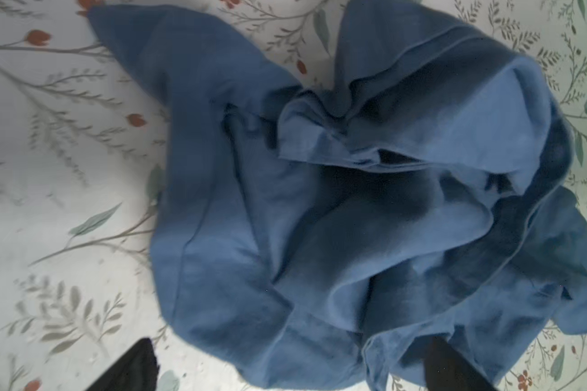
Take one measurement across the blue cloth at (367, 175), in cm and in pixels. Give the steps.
Physical span ≈ 21.5 cm
Opposite edges: (156, 228), (566, 127)
Apparent span = √((566 - 156)² + (228 - 127)²) = 422 px
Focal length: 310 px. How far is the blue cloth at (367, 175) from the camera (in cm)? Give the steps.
Distance = focal length · physical span / apparent span = 310 · 21.5 / 422 = 15.8 cm
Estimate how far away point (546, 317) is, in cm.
24.3
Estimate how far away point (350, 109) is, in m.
0.16
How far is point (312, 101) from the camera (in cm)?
17.3
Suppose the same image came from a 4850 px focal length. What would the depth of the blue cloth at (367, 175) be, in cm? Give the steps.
Distance = focal length · physical span / apparent span = 4850 · 21.5 / 422 = 247.1 cm
